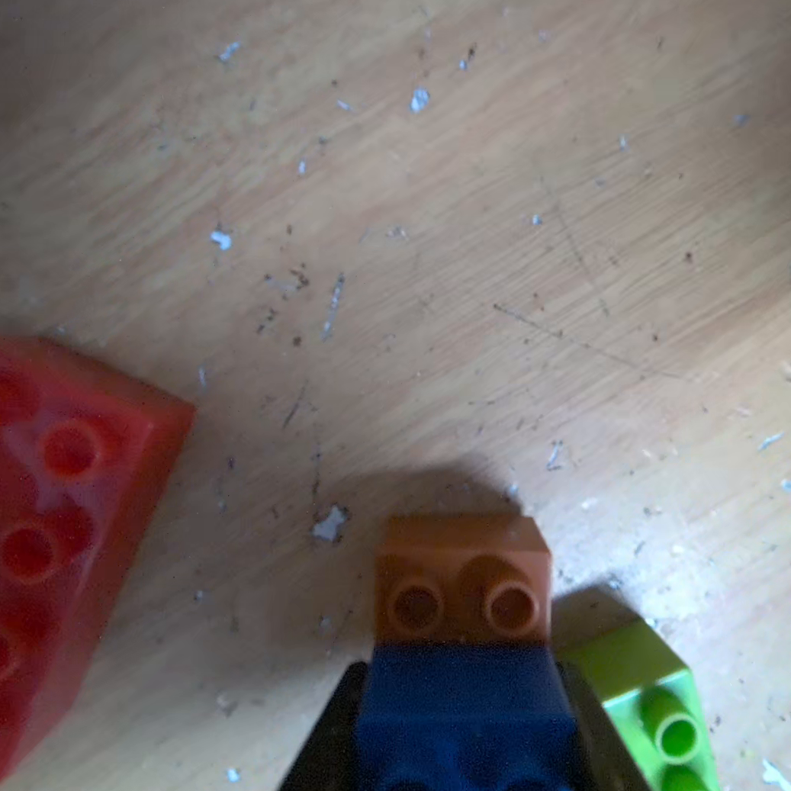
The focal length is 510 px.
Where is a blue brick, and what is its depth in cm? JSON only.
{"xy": [467, 728], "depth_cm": 7.0}
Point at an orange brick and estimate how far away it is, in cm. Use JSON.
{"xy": [462, 572], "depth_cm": 8.5}
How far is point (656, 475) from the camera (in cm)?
10.6
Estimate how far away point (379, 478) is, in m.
0.098
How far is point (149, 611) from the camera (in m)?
0.095
